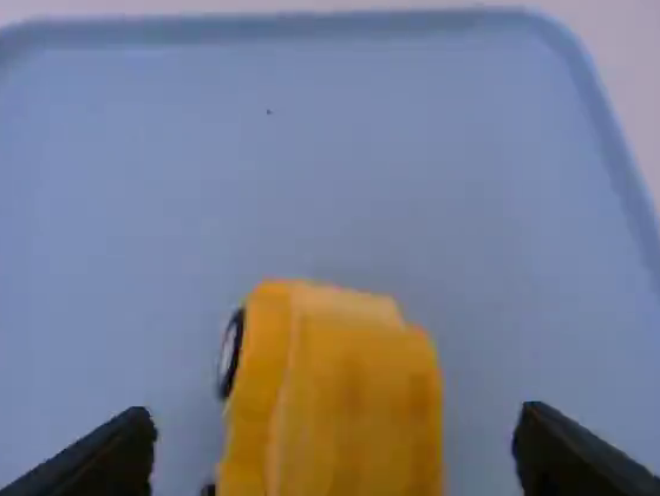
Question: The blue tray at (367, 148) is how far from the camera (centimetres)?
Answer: 20.4 centimeters

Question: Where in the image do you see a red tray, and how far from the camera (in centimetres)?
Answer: no red tray in this image

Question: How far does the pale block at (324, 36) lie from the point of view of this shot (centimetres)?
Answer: not in this picture

